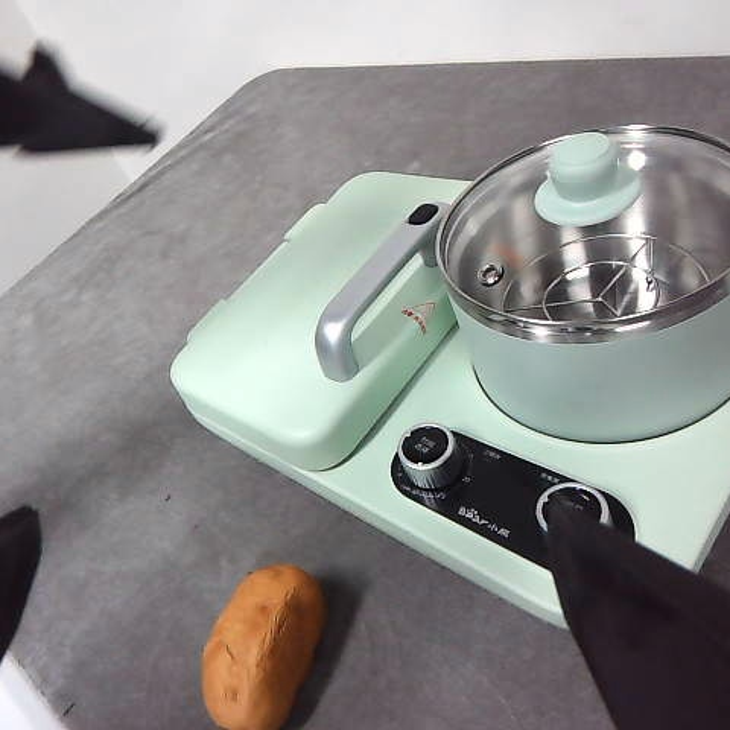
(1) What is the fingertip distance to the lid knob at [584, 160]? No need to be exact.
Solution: 27 cm
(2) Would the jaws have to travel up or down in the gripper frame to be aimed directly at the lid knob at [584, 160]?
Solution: up
